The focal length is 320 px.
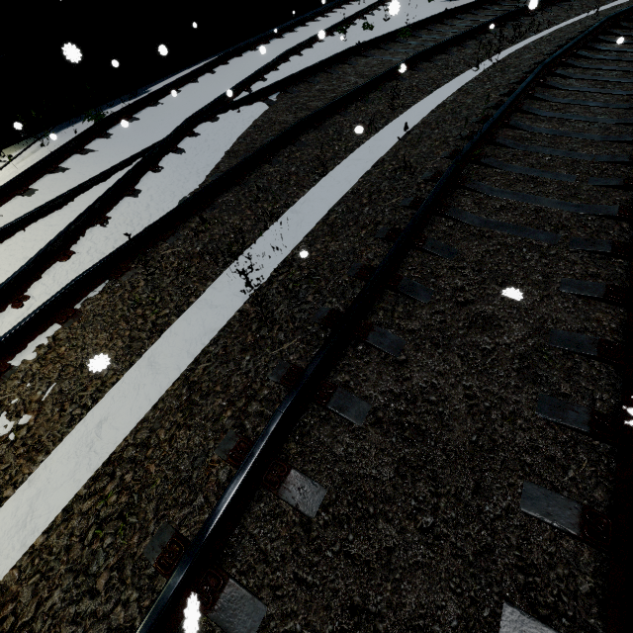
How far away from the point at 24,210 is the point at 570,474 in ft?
24.0

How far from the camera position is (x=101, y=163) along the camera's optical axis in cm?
573

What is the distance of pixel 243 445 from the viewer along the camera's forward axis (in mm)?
2273

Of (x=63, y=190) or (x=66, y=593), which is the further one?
(x=63, y=190)

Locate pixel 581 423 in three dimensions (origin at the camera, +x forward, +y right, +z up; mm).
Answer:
(2160, 1806, -732)

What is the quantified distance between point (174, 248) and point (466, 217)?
3.60 m

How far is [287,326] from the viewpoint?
3.04m

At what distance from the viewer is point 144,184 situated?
4.97 m

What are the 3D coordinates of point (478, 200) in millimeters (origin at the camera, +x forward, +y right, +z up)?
(4000, 2044, 1469)

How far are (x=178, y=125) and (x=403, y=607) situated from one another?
7.98 meters

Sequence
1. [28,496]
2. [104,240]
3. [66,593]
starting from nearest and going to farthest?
[66,593]
[28,496]
[104,240]

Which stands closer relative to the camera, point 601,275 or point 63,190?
point 601,275

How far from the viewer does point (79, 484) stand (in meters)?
2.42

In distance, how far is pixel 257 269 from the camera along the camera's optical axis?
142 inches

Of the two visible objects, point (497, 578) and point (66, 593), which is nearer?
point (497, 578)

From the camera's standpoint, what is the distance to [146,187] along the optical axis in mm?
4902

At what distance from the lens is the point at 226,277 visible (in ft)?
12.3

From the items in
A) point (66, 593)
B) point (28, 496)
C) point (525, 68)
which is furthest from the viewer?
point (525, 68)

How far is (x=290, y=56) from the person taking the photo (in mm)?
9258

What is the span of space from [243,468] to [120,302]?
2.51 meters

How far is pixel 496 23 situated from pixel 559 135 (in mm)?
7321

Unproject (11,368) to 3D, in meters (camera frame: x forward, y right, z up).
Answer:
(2.99, -2.89, -0.49)

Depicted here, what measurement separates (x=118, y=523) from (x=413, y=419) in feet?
7.13
